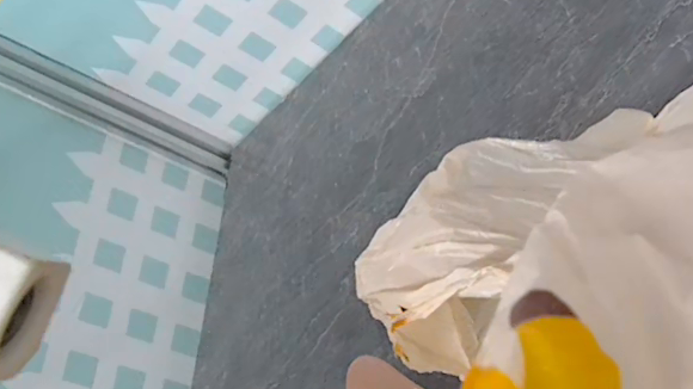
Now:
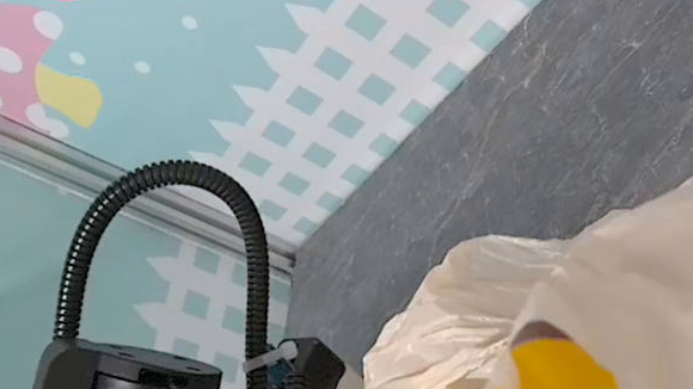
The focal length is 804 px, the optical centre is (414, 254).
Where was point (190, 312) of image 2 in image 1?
[116, 212]
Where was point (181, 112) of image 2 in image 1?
out of view
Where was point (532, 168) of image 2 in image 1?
[490, 65]
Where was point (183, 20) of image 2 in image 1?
out of view
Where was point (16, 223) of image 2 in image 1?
out of view
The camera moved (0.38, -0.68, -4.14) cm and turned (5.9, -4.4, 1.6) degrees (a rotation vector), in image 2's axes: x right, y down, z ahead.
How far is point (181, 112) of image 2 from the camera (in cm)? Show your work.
Match in image 1: out of view, so can't triangulate
Estimated depth: about 85.0 cm
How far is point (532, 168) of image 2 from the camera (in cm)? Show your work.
Match in image 1: (490, 65)
Lens distortion: small, but non-square pixels can throw off triangulation
Estimated depth: about 57.5 cm
